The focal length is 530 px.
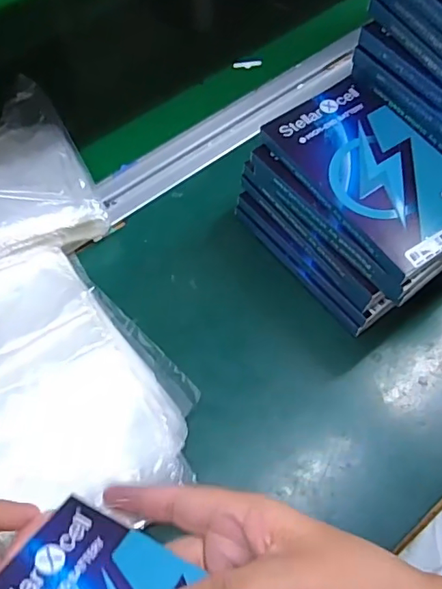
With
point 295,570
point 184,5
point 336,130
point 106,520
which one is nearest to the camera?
point 295,570

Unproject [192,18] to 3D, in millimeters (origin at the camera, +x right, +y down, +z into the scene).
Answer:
(-43, -433, 834)

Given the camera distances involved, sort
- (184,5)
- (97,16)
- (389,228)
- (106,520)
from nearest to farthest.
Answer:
1. (106,520)
2. (389,228)
3. (97,16)
4. (184,5)

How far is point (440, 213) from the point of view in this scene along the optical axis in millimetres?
299

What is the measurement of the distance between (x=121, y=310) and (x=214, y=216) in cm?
10.6

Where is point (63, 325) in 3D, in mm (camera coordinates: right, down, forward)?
(-102, 21, 346)

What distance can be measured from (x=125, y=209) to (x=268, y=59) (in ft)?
0.693

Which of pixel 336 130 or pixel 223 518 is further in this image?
pixel 336 130

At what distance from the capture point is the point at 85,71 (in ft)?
2.616

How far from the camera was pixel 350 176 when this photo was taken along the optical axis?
0.314 m

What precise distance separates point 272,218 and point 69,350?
0.544 feet

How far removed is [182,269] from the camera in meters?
0.397

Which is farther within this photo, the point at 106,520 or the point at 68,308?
the point at 68,308

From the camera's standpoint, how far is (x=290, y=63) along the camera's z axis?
496 mm

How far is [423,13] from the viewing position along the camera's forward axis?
0.290m

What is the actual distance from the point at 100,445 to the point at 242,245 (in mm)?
181

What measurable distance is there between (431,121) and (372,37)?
0.217 ft

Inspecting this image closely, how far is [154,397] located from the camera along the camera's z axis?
326mm

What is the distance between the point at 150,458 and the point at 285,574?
0.124 metres

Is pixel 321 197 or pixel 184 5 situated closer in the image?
pixel 321 197

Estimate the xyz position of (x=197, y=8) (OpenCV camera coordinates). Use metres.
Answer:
(-0.035, -0.431, 0.801)

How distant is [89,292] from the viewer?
1.225 feet

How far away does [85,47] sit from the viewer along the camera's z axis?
775mm
